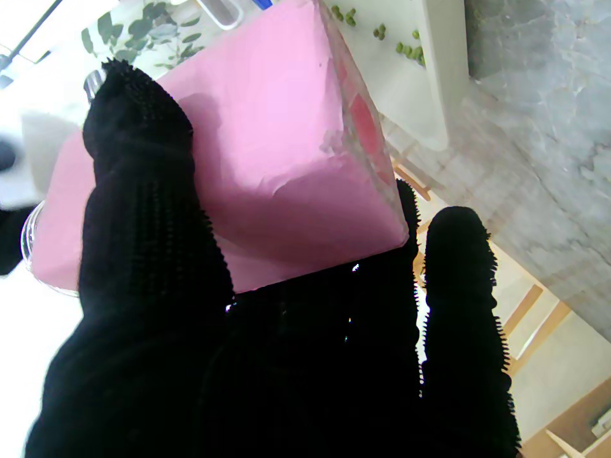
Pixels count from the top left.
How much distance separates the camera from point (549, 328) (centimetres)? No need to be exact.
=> Roughly 39 cm.
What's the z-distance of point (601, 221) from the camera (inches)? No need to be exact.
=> 9 in, roughly.
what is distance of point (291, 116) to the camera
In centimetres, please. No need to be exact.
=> Roughly 8 cm.
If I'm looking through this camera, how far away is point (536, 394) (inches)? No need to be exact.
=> The depth is 14 in.
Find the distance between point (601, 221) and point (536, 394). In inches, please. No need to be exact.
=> About 8 in apart.
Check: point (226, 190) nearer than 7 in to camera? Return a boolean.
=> True
